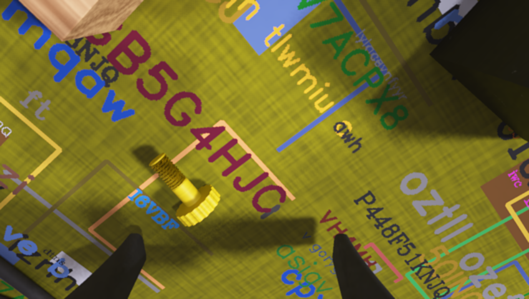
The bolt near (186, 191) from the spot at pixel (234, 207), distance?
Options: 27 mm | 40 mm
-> 27 mm
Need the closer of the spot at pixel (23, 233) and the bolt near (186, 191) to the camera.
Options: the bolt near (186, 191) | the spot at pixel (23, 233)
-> the bolt near (186, 191)
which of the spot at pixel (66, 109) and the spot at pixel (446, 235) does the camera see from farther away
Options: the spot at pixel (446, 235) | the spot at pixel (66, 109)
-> the spot at pixel (446, 235)
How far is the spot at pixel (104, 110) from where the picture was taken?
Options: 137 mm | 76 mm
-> 137 mm
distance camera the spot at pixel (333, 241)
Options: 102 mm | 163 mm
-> 163 mm
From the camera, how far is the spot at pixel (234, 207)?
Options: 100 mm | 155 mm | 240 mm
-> 155 mm
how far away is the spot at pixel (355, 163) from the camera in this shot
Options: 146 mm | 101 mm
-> 146 mm
